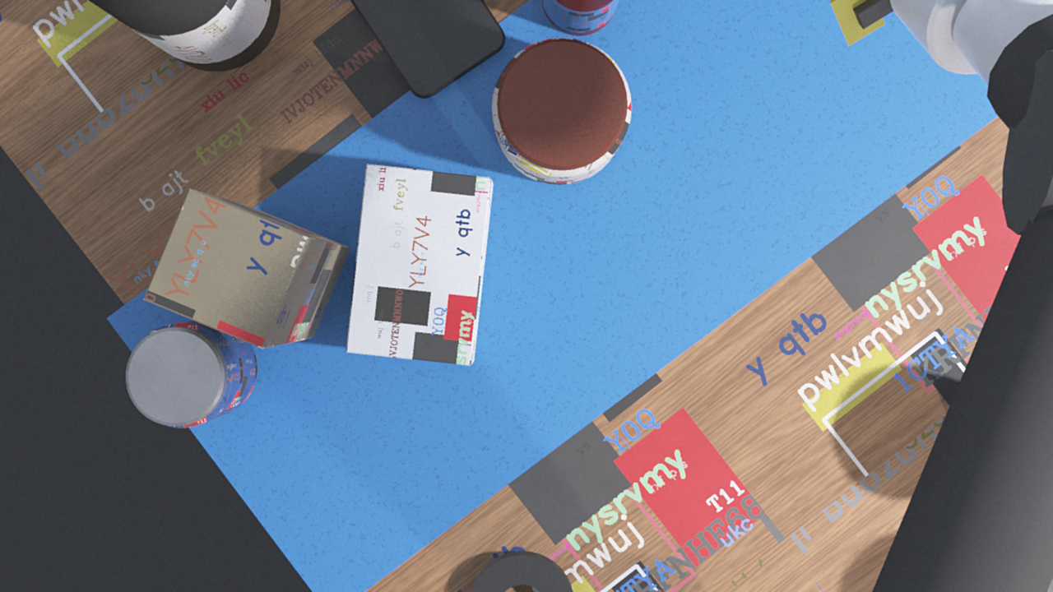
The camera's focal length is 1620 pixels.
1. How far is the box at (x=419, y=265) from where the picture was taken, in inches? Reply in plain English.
The z-distance from the camera to the box at (x=419, y=265) is 40.6 inches.
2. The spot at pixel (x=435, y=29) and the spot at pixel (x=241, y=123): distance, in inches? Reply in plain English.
The spot at pixel (x=435, y=29) and the spot at pixel (x=241, y=123) sit about 5.8 inches from each other.
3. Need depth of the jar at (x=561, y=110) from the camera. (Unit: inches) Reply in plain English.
The distance between the lens and the jar at (x=561, y=110) is 39.2 inches.
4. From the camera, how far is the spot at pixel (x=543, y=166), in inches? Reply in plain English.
The distance between the lens and the spot at pixel (x=543, y=166) is 39.3 inches.
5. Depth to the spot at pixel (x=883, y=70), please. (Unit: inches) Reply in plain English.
The estimated depth of the spot at pixel (x=883, y=70) from the camera is 43.2 inches.
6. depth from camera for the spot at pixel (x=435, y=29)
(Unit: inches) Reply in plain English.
The spot at pixel (x=435, y=29) is at a depth of 42.9 inches.
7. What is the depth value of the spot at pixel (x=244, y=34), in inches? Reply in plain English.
From where the picture was taken, the spot at pixel (x=244, y=34) is about 40.5 inches away.
